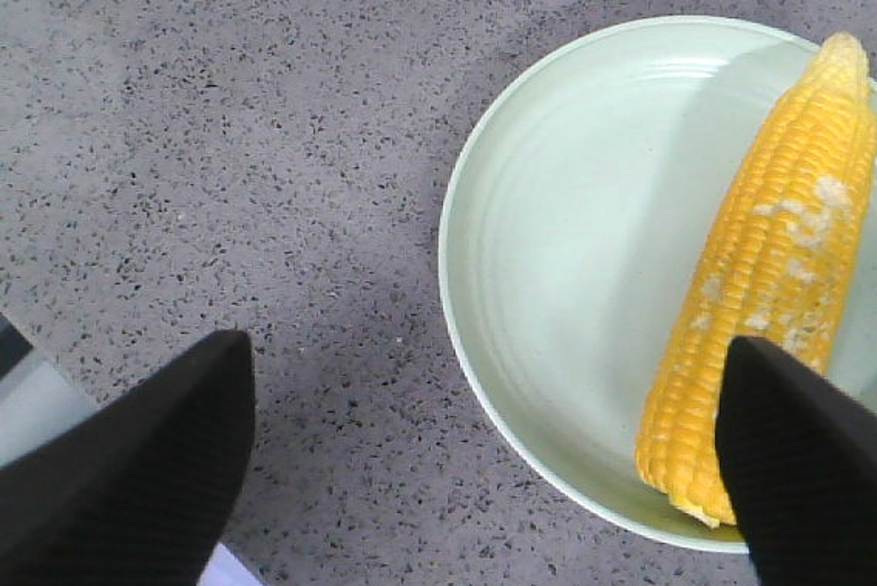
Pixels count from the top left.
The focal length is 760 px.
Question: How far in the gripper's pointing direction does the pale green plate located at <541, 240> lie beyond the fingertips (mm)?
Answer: Around 164 millimeters.

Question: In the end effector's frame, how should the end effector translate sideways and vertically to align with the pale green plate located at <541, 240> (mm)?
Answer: Right 21 millimeters; down 49 millimeters.

